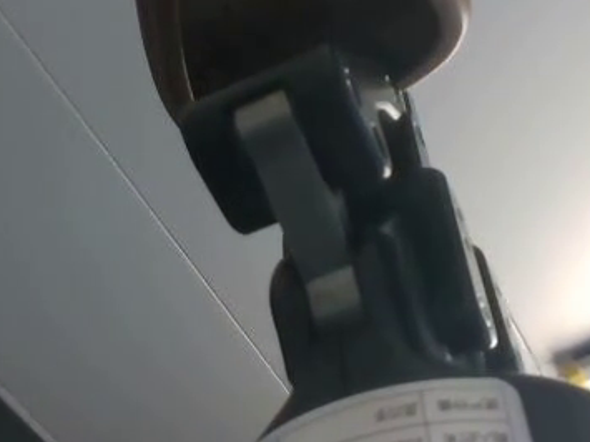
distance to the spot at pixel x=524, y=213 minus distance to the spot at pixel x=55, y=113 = 0.8 feet
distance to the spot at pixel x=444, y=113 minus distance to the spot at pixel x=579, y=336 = -1.0 feet
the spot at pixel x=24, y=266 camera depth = 5.5 feet
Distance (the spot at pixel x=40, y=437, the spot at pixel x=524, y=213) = 3.2 feet
